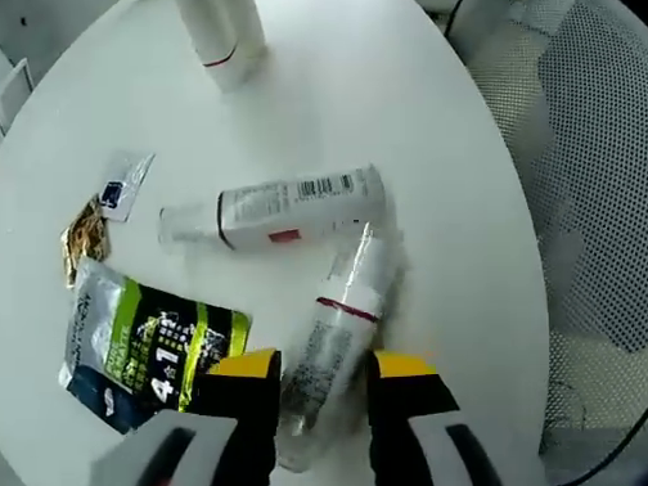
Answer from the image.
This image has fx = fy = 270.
Quick one: tapping the white tube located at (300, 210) to move it farther from the gold packet located at (86, 235). right or left side, as seen in the image?
Answer: left
Does hugging the left side of the frame give more or less clearance from the gold packet located at (86, 235) than hugging the right side?
Answer: less
